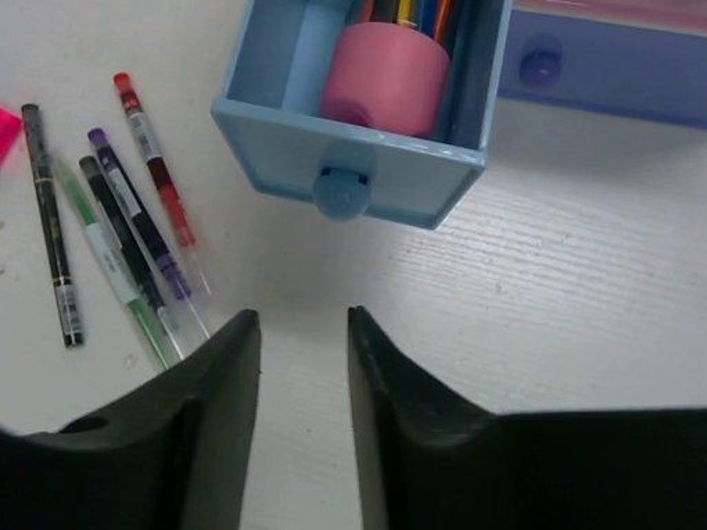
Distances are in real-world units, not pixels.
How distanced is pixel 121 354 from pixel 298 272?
0.10 meters

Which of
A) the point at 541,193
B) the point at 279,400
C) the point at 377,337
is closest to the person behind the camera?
the point at 377,337

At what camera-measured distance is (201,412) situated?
3.11 inches

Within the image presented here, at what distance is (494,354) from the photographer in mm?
283

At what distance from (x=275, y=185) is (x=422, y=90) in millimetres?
63

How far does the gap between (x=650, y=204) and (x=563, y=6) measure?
0.416 feet

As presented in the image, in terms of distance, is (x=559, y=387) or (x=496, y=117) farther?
(x=496, y=117)

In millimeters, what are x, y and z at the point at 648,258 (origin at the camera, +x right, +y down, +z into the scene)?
(155, -3, 295)

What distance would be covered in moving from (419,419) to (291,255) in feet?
0.72

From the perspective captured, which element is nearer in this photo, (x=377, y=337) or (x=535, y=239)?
(x=377, y=337)

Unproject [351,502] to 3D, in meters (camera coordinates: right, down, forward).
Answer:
(-0.001, 0.115, 0.268)

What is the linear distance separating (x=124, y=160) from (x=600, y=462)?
308 millimetres

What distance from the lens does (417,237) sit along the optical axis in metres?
0.29

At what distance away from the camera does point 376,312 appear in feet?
0.94

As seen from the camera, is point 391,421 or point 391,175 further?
point 391,175

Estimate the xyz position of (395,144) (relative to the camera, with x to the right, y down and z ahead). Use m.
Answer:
(0.011, -0.031, 0.141)

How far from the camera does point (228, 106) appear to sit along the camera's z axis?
14.3 centimetres

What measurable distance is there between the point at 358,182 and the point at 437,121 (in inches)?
1.72

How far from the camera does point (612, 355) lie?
0.28 m

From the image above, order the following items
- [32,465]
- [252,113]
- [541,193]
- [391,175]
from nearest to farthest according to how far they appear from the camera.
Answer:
[32,465] → [252,113] → [391,175] → [541,193]

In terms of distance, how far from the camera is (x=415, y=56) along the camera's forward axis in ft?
0.58

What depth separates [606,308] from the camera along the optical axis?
289 mm

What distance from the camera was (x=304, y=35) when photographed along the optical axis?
21.8 cm
